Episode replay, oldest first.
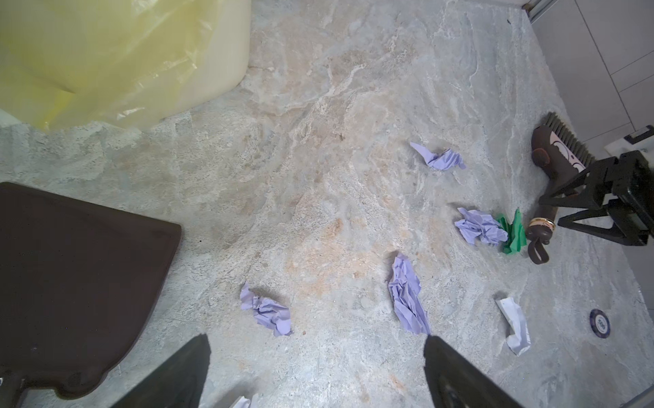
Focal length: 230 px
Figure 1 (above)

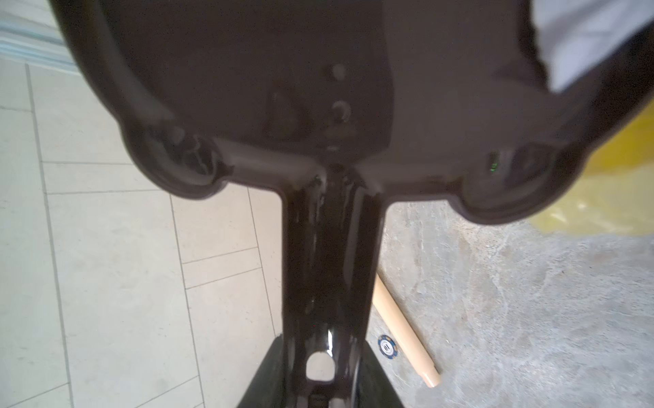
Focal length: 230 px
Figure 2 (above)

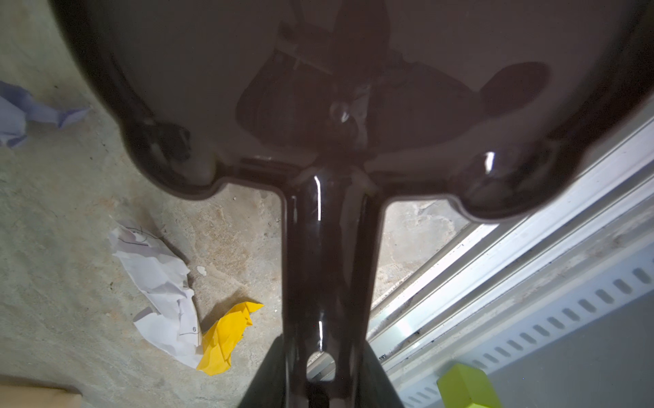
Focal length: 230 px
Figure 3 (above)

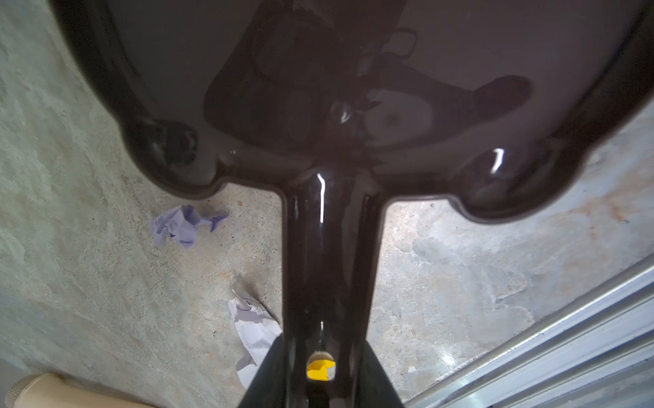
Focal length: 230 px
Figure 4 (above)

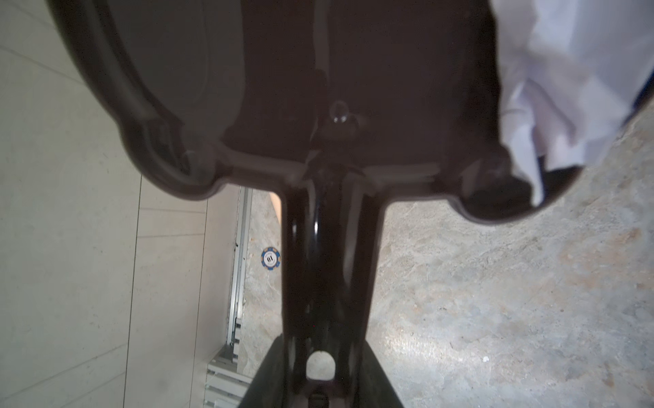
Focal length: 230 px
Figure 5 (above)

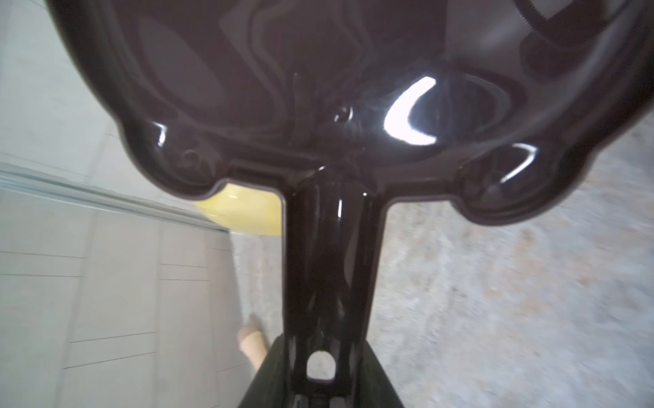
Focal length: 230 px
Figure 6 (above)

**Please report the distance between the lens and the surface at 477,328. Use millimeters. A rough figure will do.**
286

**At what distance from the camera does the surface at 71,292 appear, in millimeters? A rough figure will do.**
426

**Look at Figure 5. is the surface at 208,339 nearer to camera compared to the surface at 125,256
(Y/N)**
N

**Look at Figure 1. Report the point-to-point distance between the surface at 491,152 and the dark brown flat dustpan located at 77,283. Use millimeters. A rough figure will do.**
570

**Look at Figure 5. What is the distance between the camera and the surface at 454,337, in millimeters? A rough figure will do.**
347

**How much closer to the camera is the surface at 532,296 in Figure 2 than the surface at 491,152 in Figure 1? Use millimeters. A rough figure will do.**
111

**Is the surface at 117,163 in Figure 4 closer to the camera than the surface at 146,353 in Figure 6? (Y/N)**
Y

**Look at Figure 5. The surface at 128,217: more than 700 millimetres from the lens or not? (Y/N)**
N

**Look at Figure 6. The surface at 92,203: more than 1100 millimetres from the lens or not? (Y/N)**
N

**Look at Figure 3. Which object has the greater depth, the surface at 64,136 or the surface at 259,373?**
surface at 64,136

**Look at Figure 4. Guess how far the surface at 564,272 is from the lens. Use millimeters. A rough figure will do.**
137

